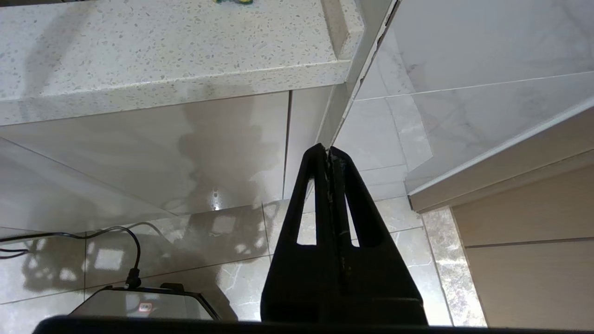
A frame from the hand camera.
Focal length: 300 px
Let me check the distance from the surface at <532, 276> to the surface at <203, 306>. Answer in a sentence. -> From the surface at <532, 276> to the surface at <203, 306> it is 33.3 in.
Let me check the distance from the surface at <209, 216> to the surface at <433, 274>. Answer in a sentence. -> From the surface at <209, 216> to the surface at <433, 274> it is 31.7 in.
Let me check the distance from the surface at <226, 199> to the surface at <507, 280>. Answer in a sentence. -> From the surface at <226, 199> to the surface at <507, 280> it is 32.7 in.
Which is nearest the camera out of the surface at <203, 306> and the surface at <162, 251>? Answer in a sentence. -> Looking at the surface at <203, 306> and the surface at <162, 251>, the camera sits closer to the surface at <203, 306>.
Please report the distance between the lens and the surface at <226, 199>. Answer in a sentence. -> The distance from the camera to the surface at <226, 199> is 33.9 in.
